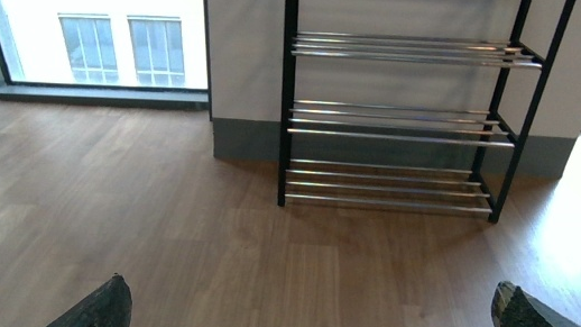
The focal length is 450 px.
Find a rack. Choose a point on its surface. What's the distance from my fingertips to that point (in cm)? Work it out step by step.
Where the fingertips would meet: at (306, 291), depth ≈ 10.2 cm
Rack: at (339, 182), depth ≈ 112.5 cm
Forward = object depth - fingertip depth = 112.5 - 10.2 = 102.3 cm
Right of the fingertips ≈ 17.2 cm
Down from the fingertips ≈ -5.8 cm
Total distance = √(forward² + right² + down²) = √(102.3² + 17.2² + (-5.8)²) = 103.9 cm
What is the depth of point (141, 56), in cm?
163.0
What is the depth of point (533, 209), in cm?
102.2
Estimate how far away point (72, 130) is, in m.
1.401
